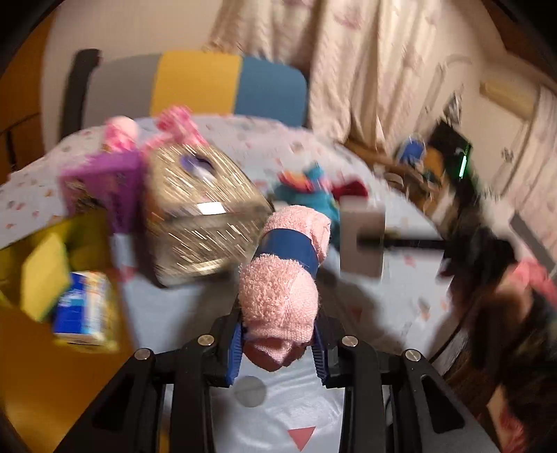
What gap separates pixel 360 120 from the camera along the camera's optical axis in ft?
3.599

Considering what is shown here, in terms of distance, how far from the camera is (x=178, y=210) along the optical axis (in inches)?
6.43

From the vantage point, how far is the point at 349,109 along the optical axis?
41.38 inches

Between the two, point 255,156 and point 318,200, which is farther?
point 255,156

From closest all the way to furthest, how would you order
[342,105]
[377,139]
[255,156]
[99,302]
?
[99,302], [255,156], [342,105], [377,139]

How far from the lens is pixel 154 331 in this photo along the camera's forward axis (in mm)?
173

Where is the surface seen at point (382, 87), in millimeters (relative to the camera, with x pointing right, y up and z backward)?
(680, 1007, -983)

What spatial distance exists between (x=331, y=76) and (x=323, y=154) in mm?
705

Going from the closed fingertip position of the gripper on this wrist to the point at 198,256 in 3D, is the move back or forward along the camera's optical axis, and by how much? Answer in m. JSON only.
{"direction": "forward", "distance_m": 0.071}

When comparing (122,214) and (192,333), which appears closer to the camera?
(192,333)

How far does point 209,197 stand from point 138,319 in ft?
0.469

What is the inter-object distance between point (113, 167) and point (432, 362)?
49.3cm

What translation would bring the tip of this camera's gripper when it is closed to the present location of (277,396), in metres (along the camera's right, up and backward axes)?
(0.001, -0.105, -0.029)

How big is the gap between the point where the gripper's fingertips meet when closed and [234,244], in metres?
0.103

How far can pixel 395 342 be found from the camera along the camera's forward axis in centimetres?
23.1

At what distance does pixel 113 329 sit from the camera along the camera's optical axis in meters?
0.155

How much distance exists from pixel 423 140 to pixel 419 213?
1.632 meters

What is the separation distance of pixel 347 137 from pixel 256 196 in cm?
127.6

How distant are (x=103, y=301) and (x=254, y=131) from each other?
68.9 cm

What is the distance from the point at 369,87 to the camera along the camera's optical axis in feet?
3.103

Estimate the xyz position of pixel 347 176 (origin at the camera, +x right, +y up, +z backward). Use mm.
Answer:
(209, 196, -583)

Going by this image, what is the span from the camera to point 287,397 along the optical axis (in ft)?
0.525

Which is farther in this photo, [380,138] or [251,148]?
[380,138]

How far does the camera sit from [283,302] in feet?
0.308

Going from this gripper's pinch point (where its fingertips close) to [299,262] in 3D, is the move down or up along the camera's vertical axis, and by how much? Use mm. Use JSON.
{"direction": "up", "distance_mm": 25}

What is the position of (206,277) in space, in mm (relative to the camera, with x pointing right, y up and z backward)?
(-79, -38, -232)

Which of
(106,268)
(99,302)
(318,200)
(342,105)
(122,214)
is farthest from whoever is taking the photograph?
(342,105)
